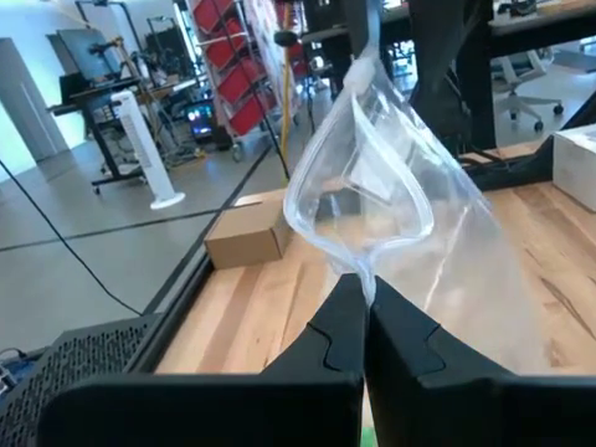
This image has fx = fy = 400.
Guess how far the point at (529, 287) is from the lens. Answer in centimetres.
39.7
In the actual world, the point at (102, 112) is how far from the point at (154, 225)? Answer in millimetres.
1555
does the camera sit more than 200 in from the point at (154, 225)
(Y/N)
N
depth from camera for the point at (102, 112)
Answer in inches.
153.7
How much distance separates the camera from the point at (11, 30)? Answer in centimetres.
487.6
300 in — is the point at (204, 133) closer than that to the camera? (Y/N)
Y
